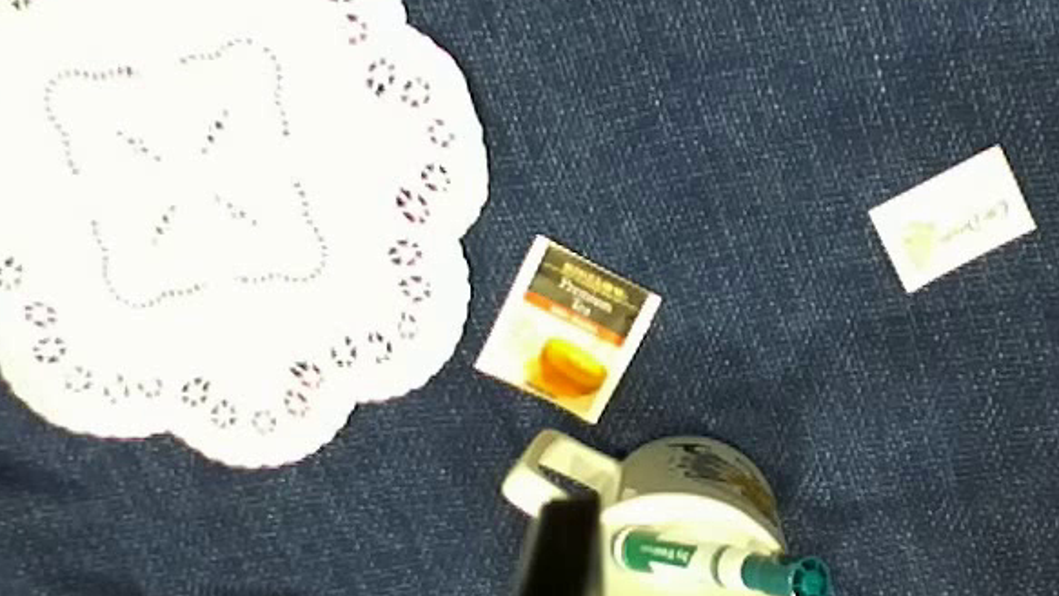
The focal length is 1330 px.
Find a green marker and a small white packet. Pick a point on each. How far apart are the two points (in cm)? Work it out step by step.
Green marker: pixel (727, 567), depth ≈ 50.7 cm
Small white packet: pixel (952, 220), depth ≈ 54.7 cm
Offset in the image plane ≈ 16.6 cm
Depth offset = 54.7 − 50.7 = 4.0 cm
Total distance = √(offset in the image plane² + depth offset²) = √(16.6² + 4.0²) = 17.1 cm
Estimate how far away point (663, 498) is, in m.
0.504
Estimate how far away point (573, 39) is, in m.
0.529
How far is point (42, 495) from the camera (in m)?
0.615
